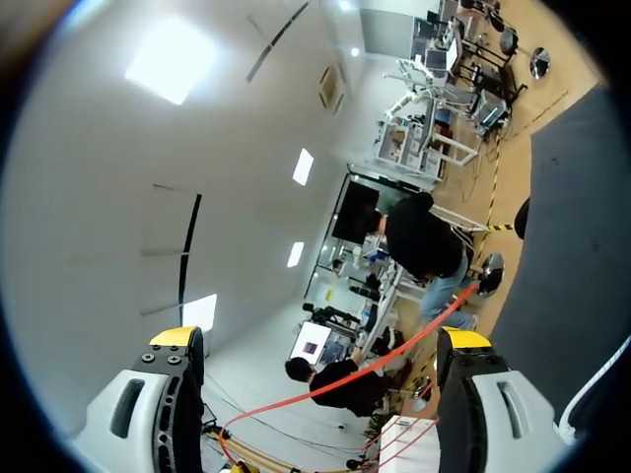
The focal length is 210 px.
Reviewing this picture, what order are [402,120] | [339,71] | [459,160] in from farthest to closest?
[339,71] → [459,160] → [402,120]

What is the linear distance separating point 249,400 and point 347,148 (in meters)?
5.283

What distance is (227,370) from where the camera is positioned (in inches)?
97.32

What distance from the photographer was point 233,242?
8.277ft

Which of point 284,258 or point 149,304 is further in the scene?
point 284,258

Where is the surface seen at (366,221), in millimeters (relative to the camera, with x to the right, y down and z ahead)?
(325, -142, 1465)

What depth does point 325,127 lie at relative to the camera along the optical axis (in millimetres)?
3793

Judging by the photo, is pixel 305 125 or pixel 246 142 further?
pixel 305 125

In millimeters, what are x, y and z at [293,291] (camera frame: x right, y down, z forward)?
(-768, 1399, 5648)

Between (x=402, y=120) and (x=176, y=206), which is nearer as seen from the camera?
(x=176, y=206)

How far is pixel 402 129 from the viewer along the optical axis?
3.890m

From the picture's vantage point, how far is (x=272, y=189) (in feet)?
9.781

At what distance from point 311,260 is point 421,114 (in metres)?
4.844

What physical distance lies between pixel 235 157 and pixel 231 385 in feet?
9.707

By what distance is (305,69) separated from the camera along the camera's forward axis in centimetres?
230.3

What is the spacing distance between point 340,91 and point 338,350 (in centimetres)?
476.2

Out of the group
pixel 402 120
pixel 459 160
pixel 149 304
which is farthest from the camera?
pixel 459 160

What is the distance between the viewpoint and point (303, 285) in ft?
19.183

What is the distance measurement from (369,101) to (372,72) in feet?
2.935

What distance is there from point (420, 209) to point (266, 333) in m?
3.794

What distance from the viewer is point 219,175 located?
1870 millimetres

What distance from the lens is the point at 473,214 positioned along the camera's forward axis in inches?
74.38

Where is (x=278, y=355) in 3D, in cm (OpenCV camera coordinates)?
(-76.9, 207.5, 331.7)
